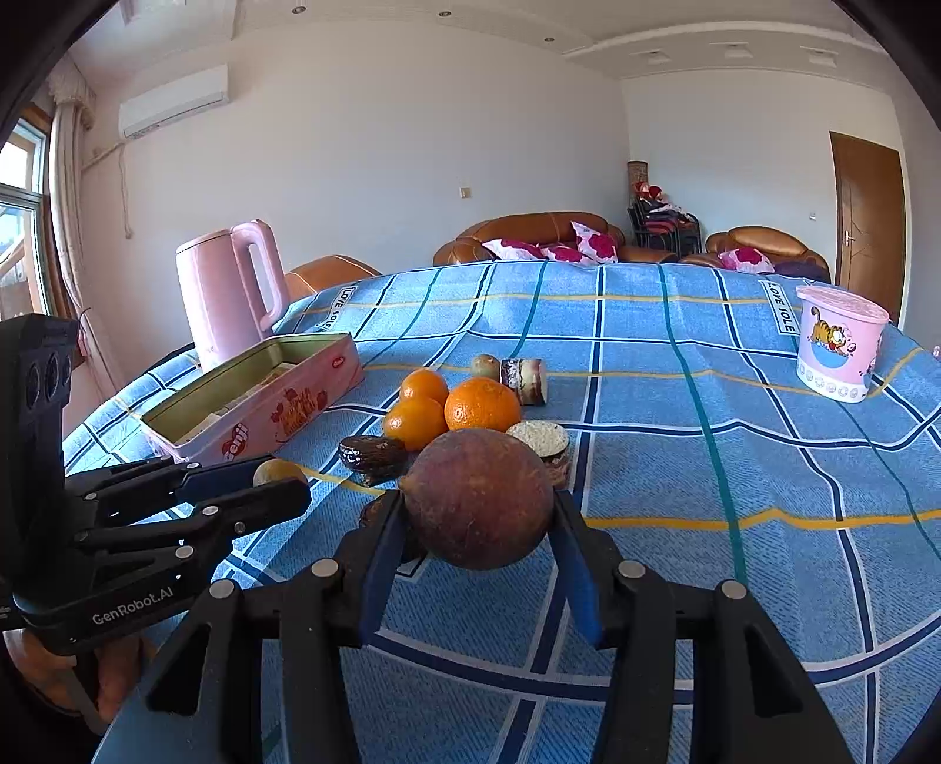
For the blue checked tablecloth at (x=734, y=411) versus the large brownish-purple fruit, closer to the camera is the large brownish-purple fruit.
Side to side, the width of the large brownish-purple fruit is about 2 inches.
